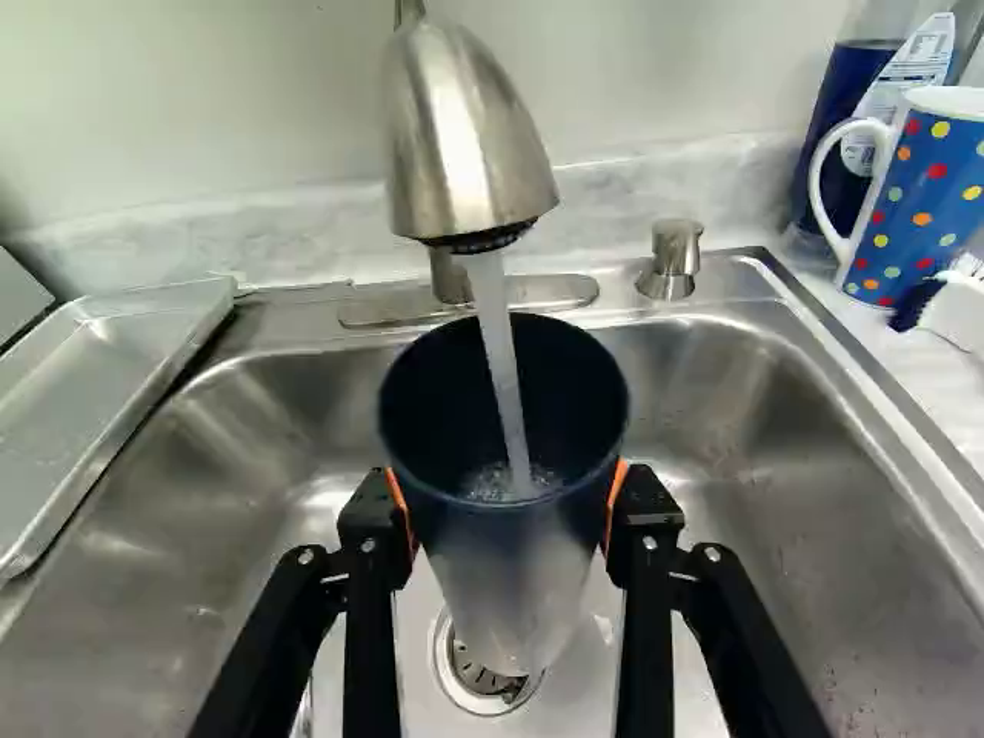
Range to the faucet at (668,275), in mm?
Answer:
The camera is 350 millimeters from the faucet at (668,275).
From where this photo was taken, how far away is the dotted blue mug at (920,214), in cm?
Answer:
The depth is 25.6 centimeters.
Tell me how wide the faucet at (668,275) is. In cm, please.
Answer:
Roughly 4.1 centimeters.
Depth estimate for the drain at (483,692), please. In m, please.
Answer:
About 0.334 meters.
